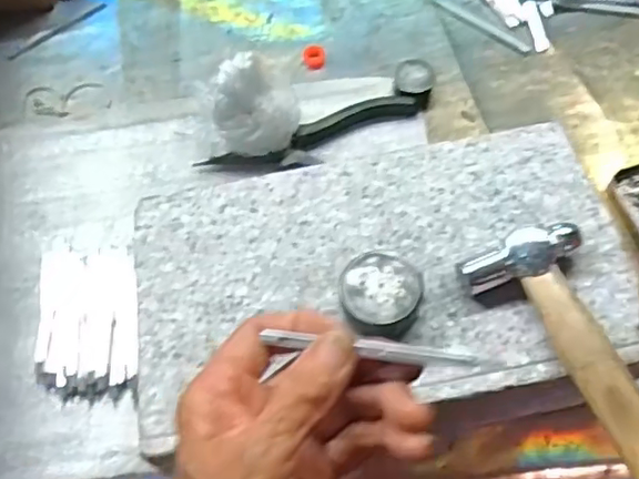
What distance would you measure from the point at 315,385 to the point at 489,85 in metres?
0.33

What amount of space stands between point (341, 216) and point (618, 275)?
14.1 cm

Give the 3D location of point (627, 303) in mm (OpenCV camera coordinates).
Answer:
(147, 31, 312)

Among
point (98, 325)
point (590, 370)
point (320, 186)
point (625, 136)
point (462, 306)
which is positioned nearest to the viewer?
point (590, 370)

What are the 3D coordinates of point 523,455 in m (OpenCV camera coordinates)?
(0.115, 0.122, 0.369)

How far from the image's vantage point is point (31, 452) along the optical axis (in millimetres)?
374

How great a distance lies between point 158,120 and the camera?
1.589 feet

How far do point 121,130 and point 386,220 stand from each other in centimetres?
23.9

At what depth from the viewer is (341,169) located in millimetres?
359

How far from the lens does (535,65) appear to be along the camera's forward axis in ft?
1.59

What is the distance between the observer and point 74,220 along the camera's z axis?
44.8cm

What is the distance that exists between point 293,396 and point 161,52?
380 millimetres

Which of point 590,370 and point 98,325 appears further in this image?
point 98,325

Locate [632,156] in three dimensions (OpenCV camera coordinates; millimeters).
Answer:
(211, -56, 438)

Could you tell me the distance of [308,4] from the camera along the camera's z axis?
538 millimetres

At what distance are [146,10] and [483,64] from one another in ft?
0.91

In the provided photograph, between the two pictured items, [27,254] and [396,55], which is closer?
[27,254]

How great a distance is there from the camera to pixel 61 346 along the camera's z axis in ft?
1.30

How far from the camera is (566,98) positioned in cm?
46.9

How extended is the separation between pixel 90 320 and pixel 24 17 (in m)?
0.32

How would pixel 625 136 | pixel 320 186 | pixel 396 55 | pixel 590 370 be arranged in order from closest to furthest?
pixel 590 370 < pixel 320 186 < pixel 625 136 < pixel 396 55

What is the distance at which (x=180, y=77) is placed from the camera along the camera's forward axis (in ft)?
1.65

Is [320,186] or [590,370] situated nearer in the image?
[590,370]
